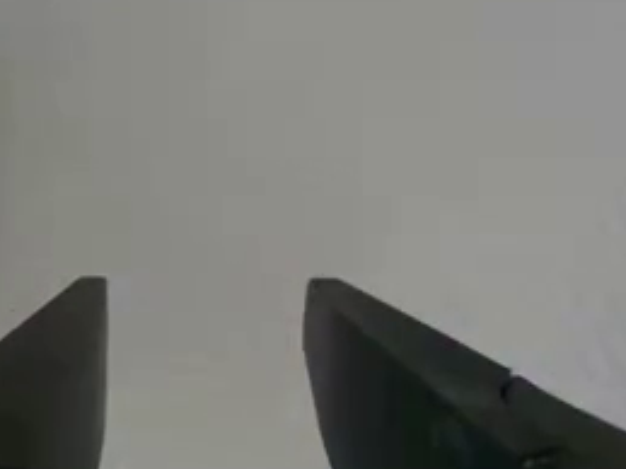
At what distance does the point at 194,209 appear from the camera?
23.5 centimetres

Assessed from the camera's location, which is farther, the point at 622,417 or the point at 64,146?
the point at 622,417

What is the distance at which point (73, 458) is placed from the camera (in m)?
0.08

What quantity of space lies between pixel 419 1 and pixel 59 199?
0.398 feet

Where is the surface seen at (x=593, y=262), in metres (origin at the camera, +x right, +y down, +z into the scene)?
(0.078, 0.007, 0.250)

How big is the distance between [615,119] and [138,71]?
138 millimetres

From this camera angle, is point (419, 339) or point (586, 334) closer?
point (419, 339)

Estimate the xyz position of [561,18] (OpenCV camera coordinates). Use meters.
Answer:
(0.069, -0.063, 0.242)

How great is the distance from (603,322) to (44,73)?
7.04 inches

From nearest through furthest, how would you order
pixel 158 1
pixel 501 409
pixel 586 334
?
pixel 501 409 → pixel 158 1 → pixel 586 334

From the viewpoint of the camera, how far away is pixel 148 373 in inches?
9.37

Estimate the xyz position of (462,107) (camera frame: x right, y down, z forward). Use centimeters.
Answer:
(4.2, -3.7, 24.1)

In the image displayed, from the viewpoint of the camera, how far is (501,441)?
6.8 centimetres

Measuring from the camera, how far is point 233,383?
241 mm

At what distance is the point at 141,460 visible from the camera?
0.789 ft

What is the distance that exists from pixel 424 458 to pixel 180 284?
16.7cm

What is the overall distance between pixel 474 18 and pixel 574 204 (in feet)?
0.20

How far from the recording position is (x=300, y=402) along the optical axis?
0.24 metres

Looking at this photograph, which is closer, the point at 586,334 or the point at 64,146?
the point at 64,146

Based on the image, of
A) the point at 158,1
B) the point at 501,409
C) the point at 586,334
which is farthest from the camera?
the point at 586,334

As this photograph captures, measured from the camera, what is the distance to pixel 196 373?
0.24 metres

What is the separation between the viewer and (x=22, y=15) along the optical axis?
0.22m
